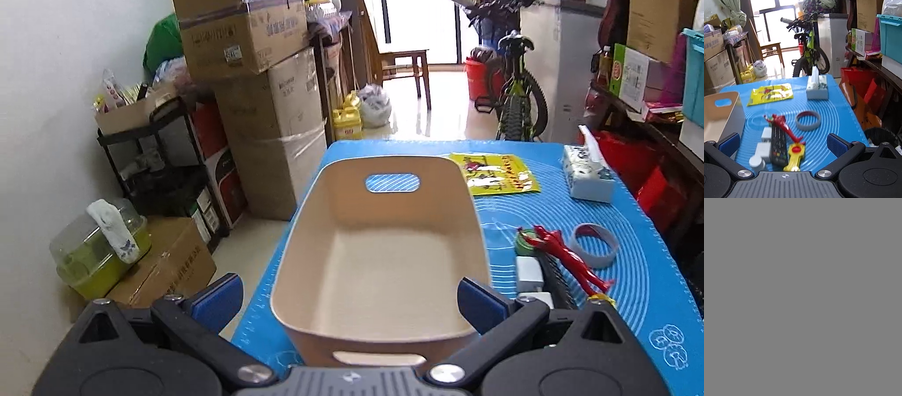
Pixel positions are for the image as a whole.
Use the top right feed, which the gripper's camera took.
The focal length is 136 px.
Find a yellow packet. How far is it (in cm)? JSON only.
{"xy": [771, 93], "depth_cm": 65.9}
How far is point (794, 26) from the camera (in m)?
1.321
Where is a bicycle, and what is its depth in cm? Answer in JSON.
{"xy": [810, 53], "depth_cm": 116.0}
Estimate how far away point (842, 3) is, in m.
1.619
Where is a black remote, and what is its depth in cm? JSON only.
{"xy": [779, 148], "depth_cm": 36.1}
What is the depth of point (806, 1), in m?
1.765
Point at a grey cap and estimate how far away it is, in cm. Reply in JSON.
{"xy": [757, 162], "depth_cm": 29.5}
